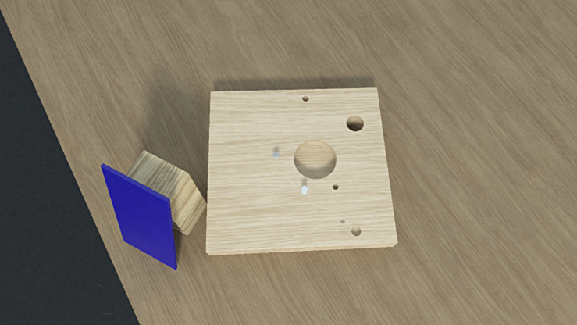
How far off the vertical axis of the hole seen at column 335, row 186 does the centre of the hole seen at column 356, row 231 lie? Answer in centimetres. About 5.8 centimetres
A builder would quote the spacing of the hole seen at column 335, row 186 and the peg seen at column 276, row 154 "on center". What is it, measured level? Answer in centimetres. About 8.1 centimetres
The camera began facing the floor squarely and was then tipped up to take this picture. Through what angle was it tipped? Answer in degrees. About 22 deg
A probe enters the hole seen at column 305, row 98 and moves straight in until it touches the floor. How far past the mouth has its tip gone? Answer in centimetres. About 0.8 centimetres
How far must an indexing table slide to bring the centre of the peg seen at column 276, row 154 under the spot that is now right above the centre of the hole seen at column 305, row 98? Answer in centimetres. About 9.0 centimetres
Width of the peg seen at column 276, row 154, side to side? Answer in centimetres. About 0.7 centimetres
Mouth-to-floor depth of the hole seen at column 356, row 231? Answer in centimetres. About 0.5 centimetres
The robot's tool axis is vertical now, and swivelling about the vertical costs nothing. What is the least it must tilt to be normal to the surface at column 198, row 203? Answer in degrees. About 90 deg
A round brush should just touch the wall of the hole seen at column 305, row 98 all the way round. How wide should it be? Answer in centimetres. About 0.9 centimetres
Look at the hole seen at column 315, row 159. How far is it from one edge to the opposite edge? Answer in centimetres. About 5.3 centimetres
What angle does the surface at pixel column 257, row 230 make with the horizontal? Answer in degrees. About 0 deg
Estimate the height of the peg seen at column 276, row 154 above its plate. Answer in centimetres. About 0.8 centimetres
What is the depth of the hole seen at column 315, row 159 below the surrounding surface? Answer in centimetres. About 1.6 centimetres
